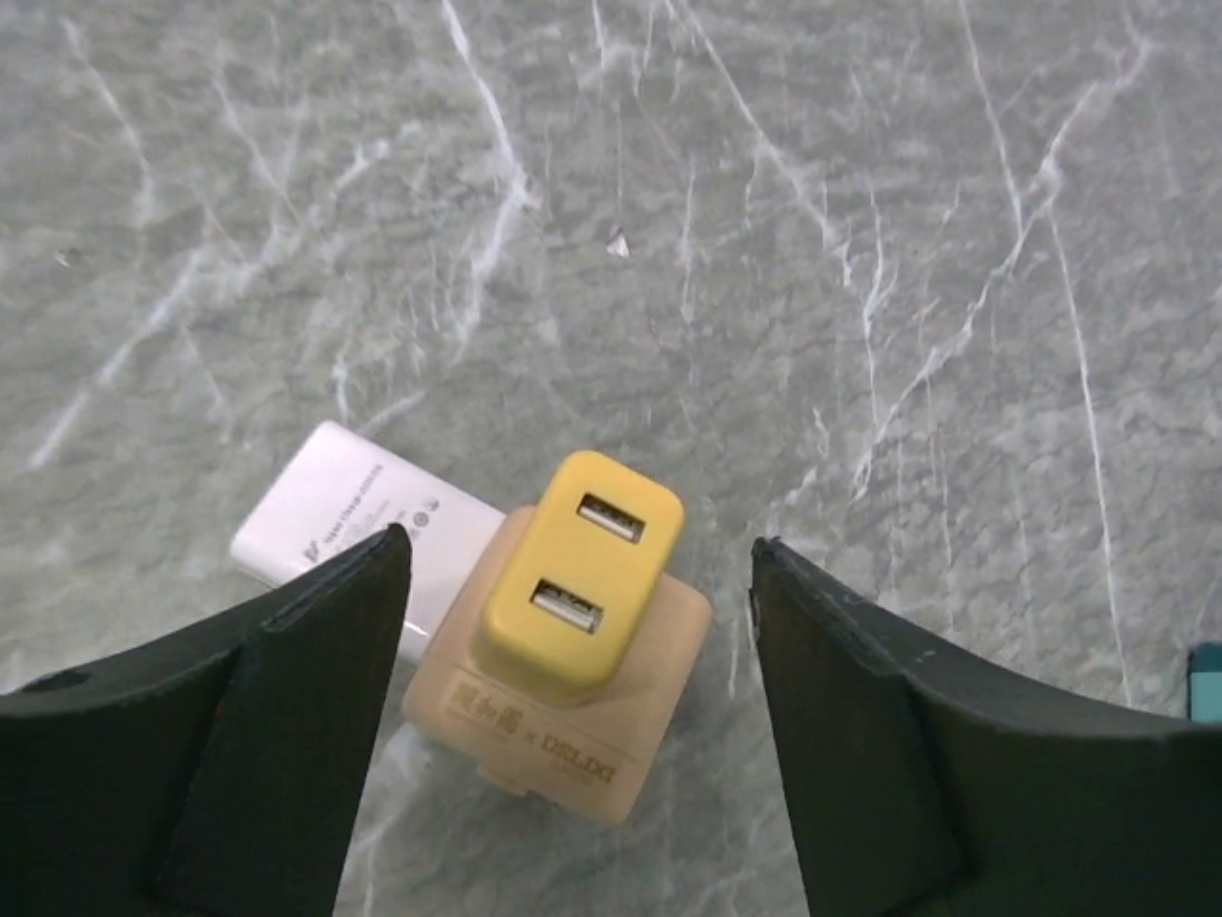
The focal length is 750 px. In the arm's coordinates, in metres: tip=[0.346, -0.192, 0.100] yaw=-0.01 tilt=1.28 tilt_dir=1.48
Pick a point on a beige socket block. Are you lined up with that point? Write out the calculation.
Beige socket block: pixel (554, 765)
Spot straight below the gripper: (578, 552)
Offset right in the image: about 0.002 m
Offset up in the image: about -0.040 m
Image right, in the arm's axes = (cos(yaw), sin(yaw)) = (cos(-0.01), sin(-0.01)) = (1.000, -0.010)
Image up, in the arm's axes = (-sin(yaw), cos(yaw)) = (0.010, 1.000)
Move = offset right * image right + offset up * image up = 0.002 * (1.000, -0.010) + (-0.040) * (0.010, 1.000) = (0.002, -0.040) m
Target = tip + move = (0.346, -0.192) + (0.002, -0.040) = (0.348, -0.232) m
Distance to move = sqrt(0.002^2 + (-0.040)^2) = 0.040 m
Lined up (within 0.02 m)? 0.040 >= 0.02, so no
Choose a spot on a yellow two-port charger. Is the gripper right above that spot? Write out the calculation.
Yellow two-port charger: pixel (579, 602)
Spot straight below the gripper: (578, 552)
Offset right in the image: about -0.003 m
Offset up in the image: about -0.013 m
Image right, in the arm's axes = (cos(yaw), sin(yaw)) = (cos(-0.01), sin(-0.01)) = (1.000, -0.010)
Image up, in the arm's axes = (-sin(yaw), cos(yaw)) = (0.010, 1.000)
Move = offset right * image right + offset up * image up = -0.003 * (1.000, -0.010) + (-0.013) * (0.010, 1.000) = (-0.003, -0.013) m
Target = tip + move = (0.346, -0.192) + (-0.003, -0.013) = (0.343, -0.205) m
Distance to move = sqrt((-0.003)^2 + (-0.013)^2) = 0.013 m
Lined up (within 0.02 m)? 0.013 < 0.02, so yes
